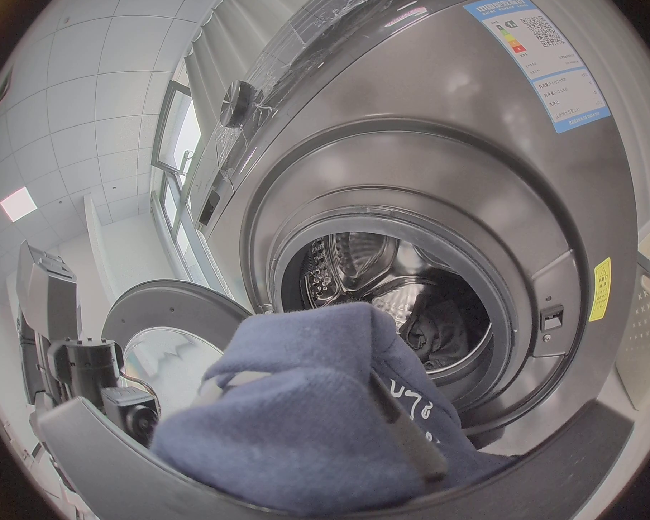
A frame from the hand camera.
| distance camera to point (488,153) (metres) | 0.08 |
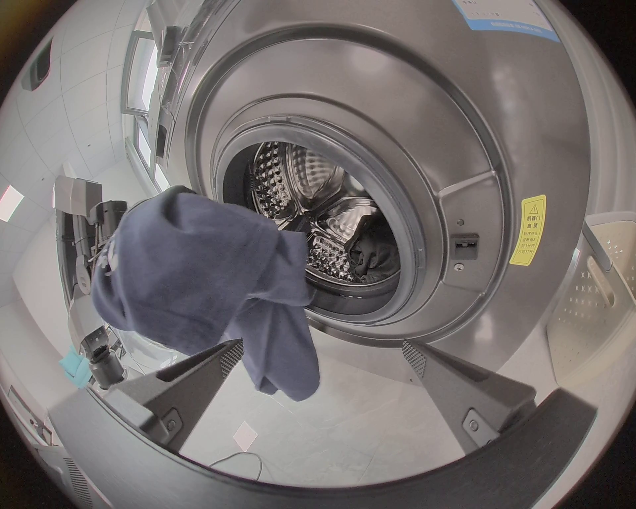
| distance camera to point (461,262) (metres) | 0.12 |
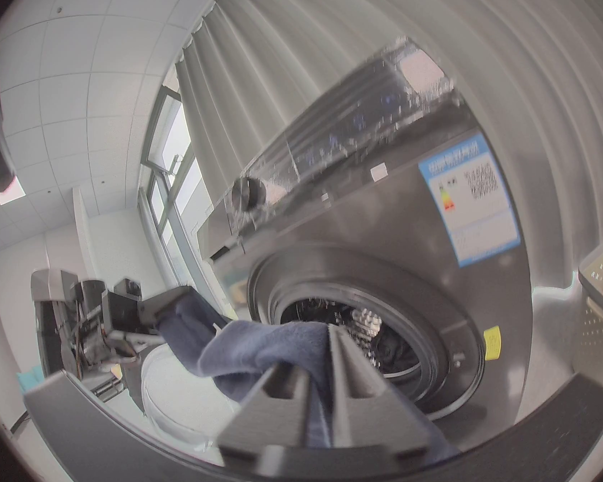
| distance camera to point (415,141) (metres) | 0.13 |
